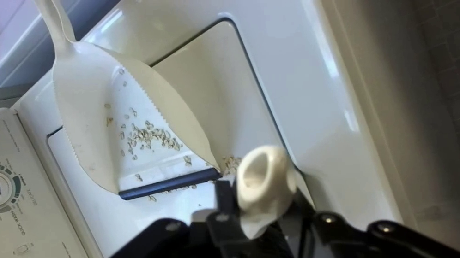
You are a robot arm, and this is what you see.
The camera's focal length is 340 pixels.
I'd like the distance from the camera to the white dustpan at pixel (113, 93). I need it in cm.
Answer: 48.4cm
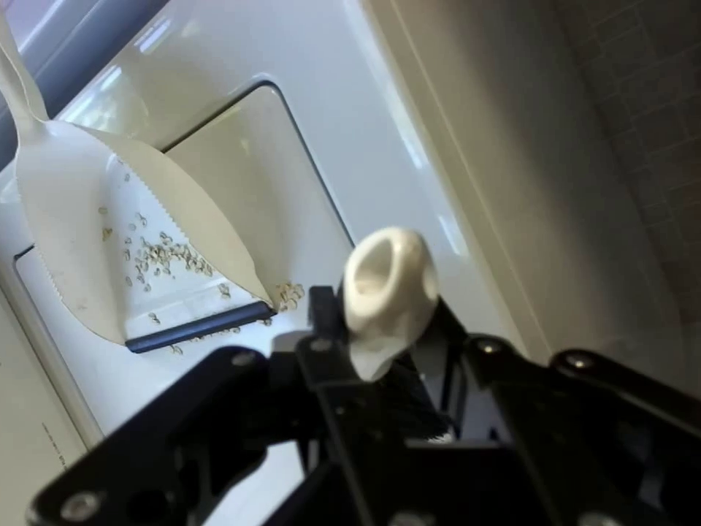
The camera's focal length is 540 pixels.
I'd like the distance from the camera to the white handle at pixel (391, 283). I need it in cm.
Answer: 14.6cm
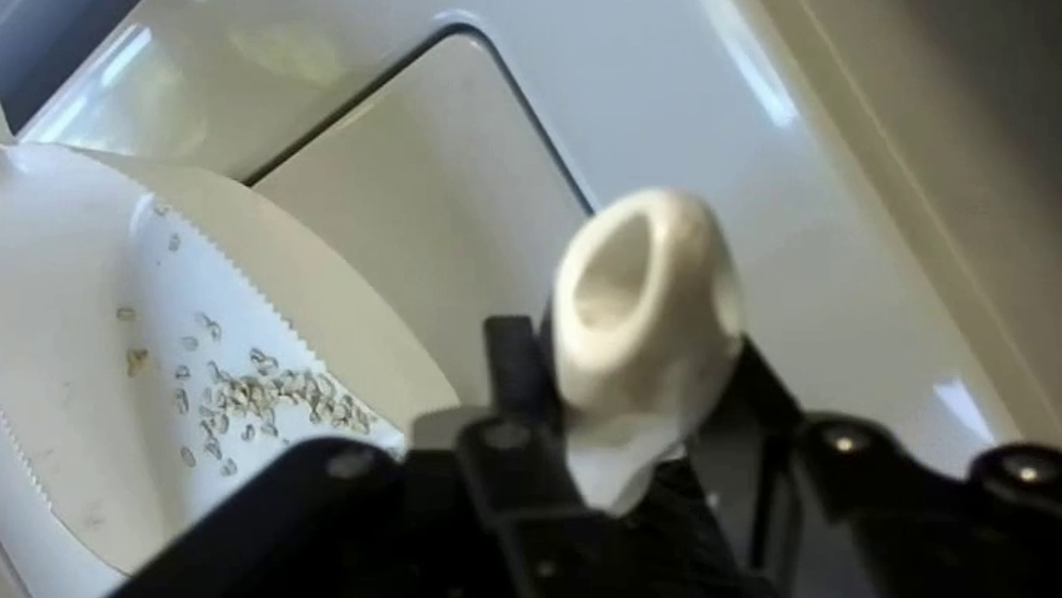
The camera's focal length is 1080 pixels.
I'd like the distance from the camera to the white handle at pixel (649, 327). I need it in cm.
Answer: 14.6cm
